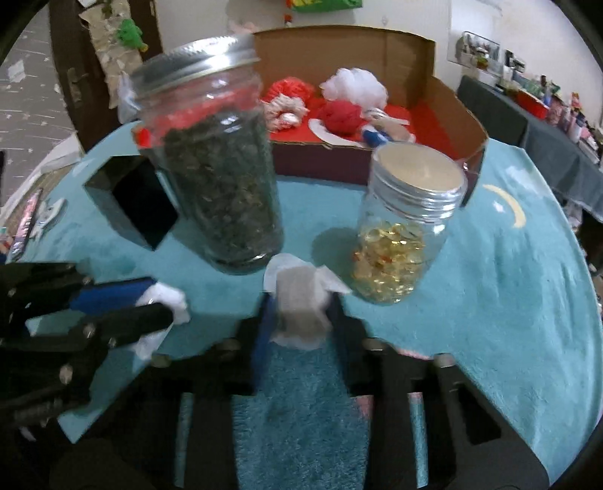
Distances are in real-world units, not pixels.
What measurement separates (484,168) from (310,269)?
263 mm

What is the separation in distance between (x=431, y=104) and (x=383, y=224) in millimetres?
294

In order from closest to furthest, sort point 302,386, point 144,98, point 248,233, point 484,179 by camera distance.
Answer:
point 144,98 → point 302,386 → point 248,233 → point 484,179

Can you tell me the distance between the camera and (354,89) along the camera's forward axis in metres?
0.25

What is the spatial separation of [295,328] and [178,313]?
6.6 cm

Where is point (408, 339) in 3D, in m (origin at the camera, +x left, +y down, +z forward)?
(-0.059, 0.054, 0.108)

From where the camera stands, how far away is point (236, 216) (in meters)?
0.11

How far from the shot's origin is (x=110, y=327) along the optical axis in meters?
0.08

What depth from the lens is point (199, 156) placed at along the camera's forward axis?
0.271 ft

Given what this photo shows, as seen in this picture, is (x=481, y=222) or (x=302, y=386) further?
(x=481, y=222)

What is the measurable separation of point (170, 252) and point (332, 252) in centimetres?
12.1

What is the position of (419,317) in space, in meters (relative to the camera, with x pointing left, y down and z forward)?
(-0.069, 0.044, 0.115)

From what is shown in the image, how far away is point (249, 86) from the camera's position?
0.248 ft

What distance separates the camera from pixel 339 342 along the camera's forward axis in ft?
0.28

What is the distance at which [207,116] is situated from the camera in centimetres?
7.2

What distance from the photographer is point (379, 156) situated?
81 mm

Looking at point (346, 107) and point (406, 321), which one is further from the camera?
point (346, 107)

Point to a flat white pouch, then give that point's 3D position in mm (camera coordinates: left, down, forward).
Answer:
(300, 308), at (0, 33, 109)
